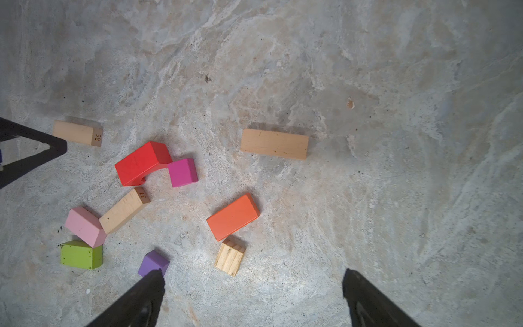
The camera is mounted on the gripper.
Which way does the tan block at (135, 201) slide in the picture if it's pulled toward the small tan cube at (231, 252), left or right?
[a] left
[b] right
Answer: [b]
If the wrist turned the camera toward the tan block at (135, 201), would it be turning left or right?
[a] right
[b] left
Answer: [b]
Put a dot at the midpoint of the lime green block at (79, 256) and the small tan cube at (231, 252): is the lime green block at (79, 256) to the dot's right or left?
[a] left
[b] right
Answer: [a]
In the picture, if the orange block at (240, 212) slid a little to the right, would the sideways gap between the orange block at (240, 212) and the lime green block at (79, 256) widen?
[a] yes
[b] no
Answer: [a]
Sliding a ruler held flat across the picture from its bottom edge upward, which of the small tan cube at (231, 252) or the tan block at (135, 201) does the ruler reach first?
[a] the small tan cube
[b] the tan block
Answer: [a]
